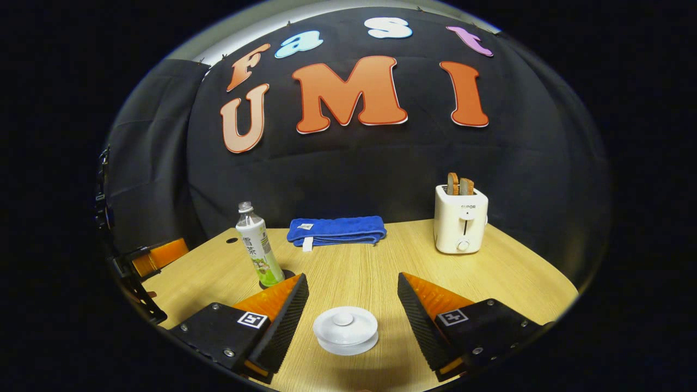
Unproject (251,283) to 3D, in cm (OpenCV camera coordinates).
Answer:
(-25.0, 24.2, 35.0)

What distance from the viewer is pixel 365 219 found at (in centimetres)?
68.9

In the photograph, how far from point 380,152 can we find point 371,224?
296mm

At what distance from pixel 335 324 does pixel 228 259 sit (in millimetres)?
483

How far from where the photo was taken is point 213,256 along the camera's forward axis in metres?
0.470

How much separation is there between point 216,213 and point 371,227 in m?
0.826

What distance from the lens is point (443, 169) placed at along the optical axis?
576mm

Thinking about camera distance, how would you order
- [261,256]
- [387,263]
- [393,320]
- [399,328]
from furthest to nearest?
[387,263] > [261,256] > [393,320] > [399,328]

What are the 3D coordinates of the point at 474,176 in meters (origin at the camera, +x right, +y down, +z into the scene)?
(0.494, -0.108, 0.555)

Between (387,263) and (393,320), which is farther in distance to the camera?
(387,263)

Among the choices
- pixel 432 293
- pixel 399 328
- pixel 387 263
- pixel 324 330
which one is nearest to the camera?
pixel 432 293

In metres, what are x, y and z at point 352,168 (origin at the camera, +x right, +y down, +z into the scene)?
(0.012, -0.136, 0.636)

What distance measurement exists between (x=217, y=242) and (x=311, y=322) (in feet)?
2.044

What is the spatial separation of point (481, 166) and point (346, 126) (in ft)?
1.811

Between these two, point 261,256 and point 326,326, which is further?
point 261,256

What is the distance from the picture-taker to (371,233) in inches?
23.04

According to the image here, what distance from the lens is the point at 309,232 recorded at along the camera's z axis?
63.8 cm

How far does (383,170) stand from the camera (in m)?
0.622

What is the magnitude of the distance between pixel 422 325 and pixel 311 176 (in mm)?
654

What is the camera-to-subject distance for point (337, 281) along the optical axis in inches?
14.87

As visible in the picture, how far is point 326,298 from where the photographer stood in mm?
314

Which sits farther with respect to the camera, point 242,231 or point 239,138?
point 239,138

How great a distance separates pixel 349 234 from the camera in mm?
585
